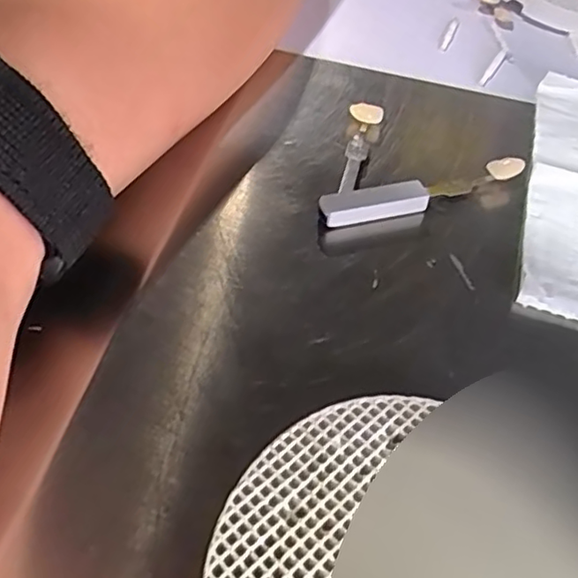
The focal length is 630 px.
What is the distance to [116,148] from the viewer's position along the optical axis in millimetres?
168

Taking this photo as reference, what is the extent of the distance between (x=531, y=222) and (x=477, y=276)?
2.9 cm

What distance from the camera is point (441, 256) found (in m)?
0.18

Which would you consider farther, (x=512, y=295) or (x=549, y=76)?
(x=549, y=76)

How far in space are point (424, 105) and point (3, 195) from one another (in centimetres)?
16.9

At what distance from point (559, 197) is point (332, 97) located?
0.09m

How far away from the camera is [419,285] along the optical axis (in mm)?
178

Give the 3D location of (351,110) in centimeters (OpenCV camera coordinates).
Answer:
(2.2, -6.2, 21.3)

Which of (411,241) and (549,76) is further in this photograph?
(549,76)

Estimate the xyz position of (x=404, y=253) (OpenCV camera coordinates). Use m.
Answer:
(0.034, -0.011, 0.183)

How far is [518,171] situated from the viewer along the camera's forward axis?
19.6cm

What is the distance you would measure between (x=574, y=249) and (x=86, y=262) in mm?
144

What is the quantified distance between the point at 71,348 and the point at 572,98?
7.72 inches

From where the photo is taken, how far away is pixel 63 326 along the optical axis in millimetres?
182

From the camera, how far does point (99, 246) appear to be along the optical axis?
7.49 inches

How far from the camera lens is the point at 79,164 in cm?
15.5

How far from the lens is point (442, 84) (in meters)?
0.23

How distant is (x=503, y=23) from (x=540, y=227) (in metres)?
0.12

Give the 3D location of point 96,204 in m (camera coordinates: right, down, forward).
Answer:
(-0.049, -0.022, 0.164)

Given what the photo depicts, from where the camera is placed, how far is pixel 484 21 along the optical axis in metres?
0.27
